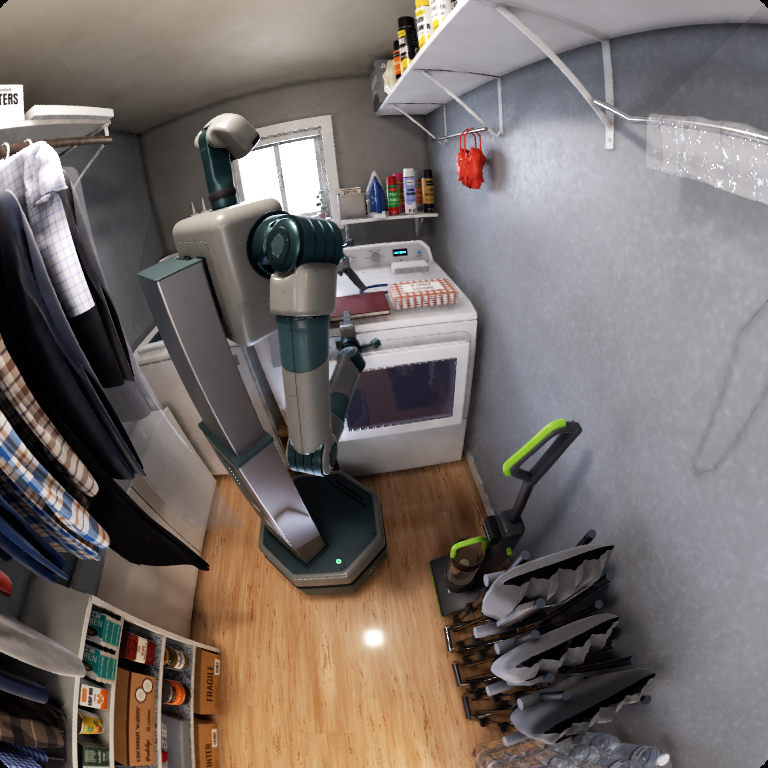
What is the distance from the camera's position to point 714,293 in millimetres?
286

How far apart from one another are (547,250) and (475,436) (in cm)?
109.7

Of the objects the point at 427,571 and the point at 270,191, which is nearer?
the point at 427,571

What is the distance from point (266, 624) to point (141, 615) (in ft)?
1.85

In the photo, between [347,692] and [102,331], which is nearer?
[102,331]

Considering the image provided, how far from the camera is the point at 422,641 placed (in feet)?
3.43

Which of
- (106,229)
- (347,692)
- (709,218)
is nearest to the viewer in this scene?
(709,218)

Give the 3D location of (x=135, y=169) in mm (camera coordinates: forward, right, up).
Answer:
(1217, -1476, 1274)

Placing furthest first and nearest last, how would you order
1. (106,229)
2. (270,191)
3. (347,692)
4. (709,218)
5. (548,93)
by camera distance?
(270,191)
(106,229)
(347,692)
(548,93)
(709,218)

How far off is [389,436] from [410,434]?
10.6cm

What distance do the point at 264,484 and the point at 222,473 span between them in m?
1.22

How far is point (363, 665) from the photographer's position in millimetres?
974

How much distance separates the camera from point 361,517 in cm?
129.5

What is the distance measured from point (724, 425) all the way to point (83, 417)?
46.05 inches

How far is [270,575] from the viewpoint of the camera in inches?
51.80

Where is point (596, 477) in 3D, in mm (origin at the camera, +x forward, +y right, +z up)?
(653, 520, -229)

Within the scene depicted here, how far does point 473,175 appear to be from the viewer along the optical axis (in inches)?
35.98

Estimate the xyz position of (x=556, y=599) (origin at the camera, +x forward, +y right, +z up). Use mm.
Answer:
(515, 368, -459)

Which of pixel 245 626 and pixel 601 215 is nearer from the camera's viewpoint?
pixel 601 215

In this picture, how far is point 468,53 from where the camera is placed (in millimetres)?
480

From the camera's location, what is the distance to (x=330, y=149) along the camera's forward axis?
1.48m

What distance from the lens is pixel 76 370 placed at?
417 millimetres

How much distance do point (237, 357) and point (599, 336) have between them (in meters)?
1.33
